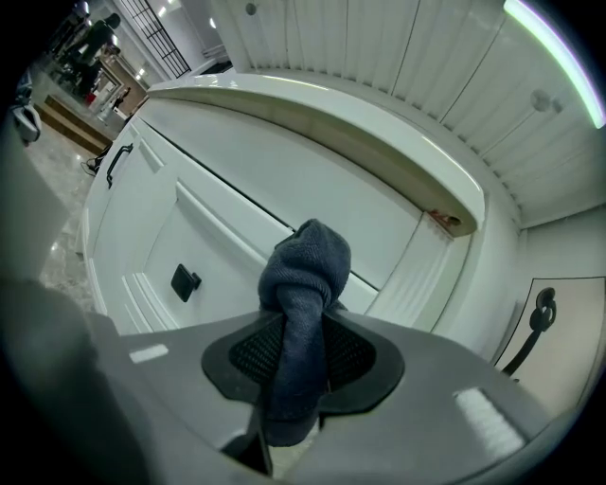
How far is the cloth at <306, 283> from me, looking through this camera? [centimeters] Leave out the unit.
9.6
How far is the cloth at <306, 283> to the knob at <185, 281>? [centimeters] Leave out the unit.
11.5
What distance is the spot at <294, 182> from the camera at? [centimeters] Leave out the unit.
12.2
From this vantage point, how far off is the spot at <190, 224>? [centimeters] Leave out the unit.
12.5
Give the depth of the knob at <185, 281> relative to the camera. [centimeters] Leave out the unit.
10.8
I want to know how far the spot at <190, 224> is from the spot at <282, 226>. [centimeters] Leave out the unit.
10.4
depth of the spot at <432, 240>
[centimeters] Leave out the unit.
10.6
